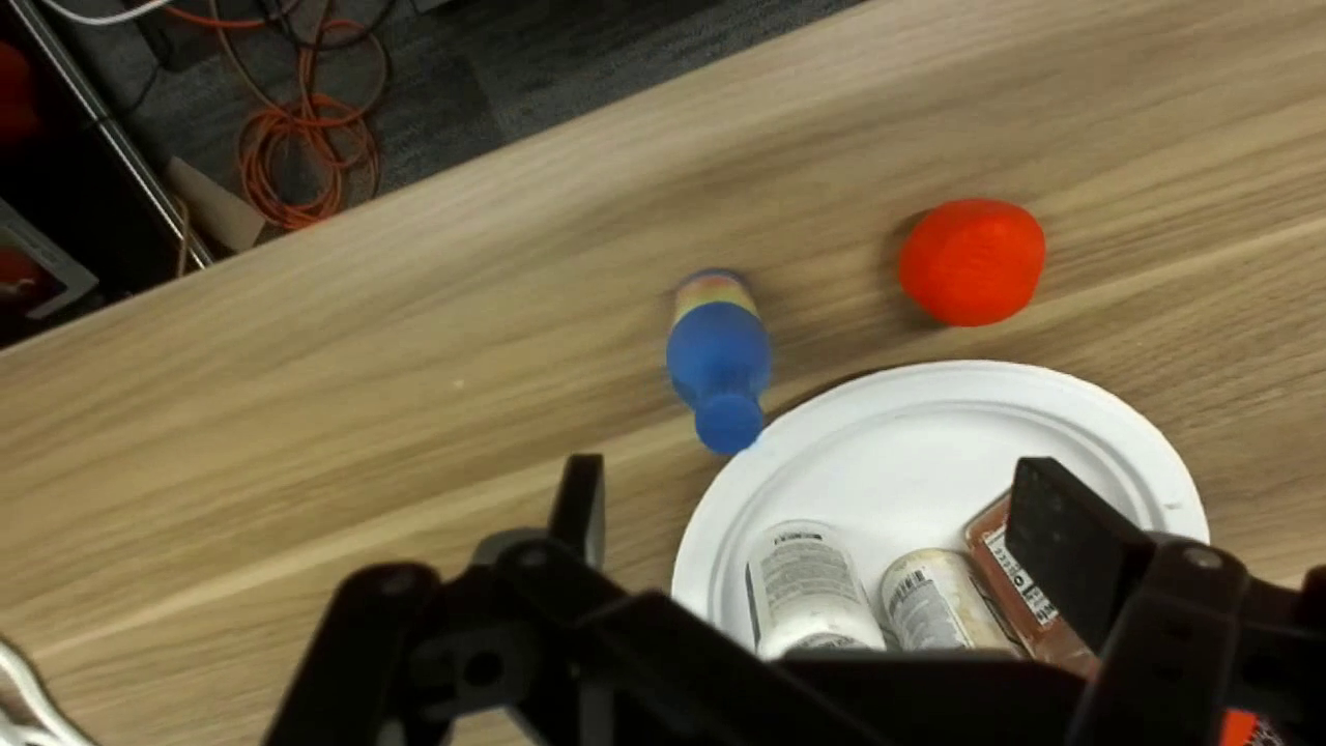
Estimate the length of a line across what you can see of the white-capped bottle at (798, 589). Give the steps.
Actual span ≈ 4.3 cm
Endpoints: (748, 594), (860, 583)
Span in the image = √((860 − 748)² + (594 − 583)²) = 113 px
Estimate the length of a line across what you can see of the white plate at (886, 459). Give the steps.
Actual span ≈ 18.4 cm
Endpoints: (682, 540), (1157, 430)
Span in the image = √((1157 − 682)² + (540 − 430)²) = 488 px
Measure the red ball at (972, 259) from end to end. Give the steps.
Actual span ≈ 4.2 cm
Endpoints: (972, 199), (972, 325)
Span in the image = 325 − 199 = 126 px
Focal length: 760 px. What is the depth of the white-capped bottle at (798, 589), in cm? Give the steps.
Distance = focal length × actual span / span in the image = 760 × 4.3 / 113 = 28.9 cm
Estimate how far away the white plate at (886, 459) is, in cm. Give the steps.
Distance = focal length × actual span / span in the image = 760 × 18.4 / 488 = 28.7 cm
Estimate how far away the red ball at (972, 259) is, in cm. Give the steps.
Distance = focal length × actual span / span in the image = 760 × 4.2 / 126 = 25.3 cm
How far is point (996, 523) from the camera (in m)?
0.306
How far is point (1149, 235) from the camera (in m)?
0.279
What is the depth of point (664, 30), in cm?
123.9
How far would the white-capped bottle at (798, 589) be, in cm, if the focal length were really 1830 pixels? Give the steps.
Distance = focal length × actual span / span in the image = 1830 × 4.3 / 113 = 69.6 cm
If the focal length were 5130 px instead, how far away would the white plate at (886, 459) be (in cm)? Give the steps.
Distance = focal length × actual span / span in the image = 5130 × 18.4 / 488 = 193.4 cm
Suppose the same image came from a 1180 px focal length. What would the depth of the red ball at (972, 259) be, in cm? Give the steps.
Distance = focal length × actual span / span in the image = 1180 × 4.2 / 126 = 39.3 cm
